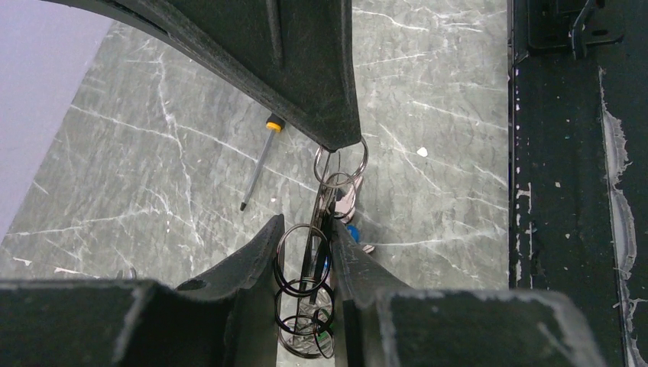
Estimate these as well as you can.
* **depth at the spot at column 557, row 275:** 9.4 inches
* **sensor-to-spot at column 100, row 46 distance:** 25.3 inches
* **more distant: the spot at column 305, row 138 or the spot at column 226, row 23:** the spot at column 305, row 138
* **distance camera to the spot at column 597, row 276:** 9.0 inches
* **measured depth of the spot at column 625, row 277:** 8.7 inches
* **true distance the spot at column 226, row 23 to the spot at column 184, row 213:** 13.6 inches
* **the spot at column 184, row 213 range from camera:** 15.6 inches
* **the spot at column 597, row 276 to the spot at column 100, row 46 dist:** 32.5 inches
